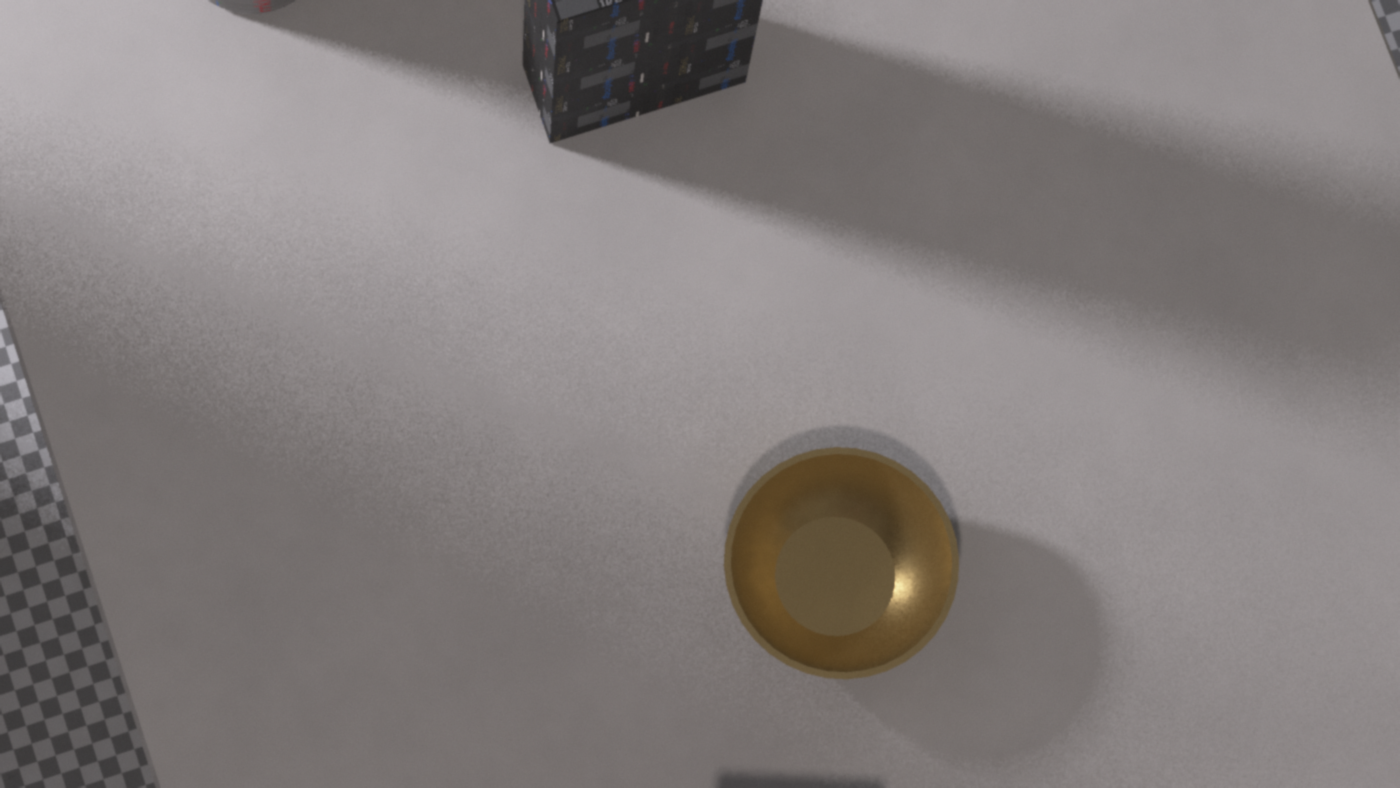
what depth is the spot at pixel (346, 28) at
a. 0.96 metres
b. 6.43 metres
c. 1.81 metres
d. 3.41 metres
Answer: c
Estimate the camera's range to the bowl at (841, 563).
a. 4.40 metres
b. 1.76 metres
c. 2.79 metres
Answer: b
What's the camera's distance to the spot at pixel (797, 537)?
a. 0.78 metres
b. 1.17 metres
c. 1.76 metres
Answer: c
